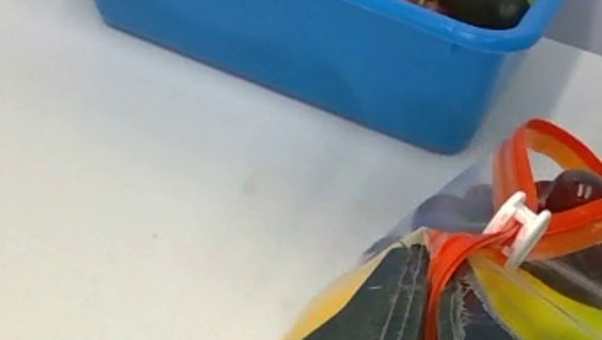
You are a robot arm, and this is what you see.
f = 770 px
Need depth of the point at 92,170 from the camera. 540 millimetres
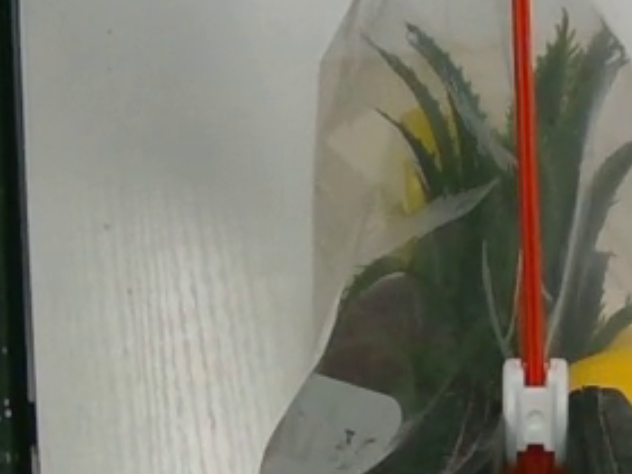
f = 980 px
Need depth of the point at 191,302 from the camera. 403 millimetres
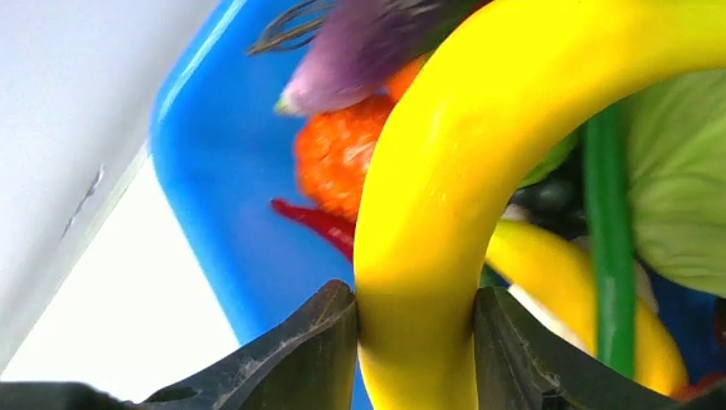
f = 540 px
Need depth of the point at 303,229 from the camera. 311 millimetres
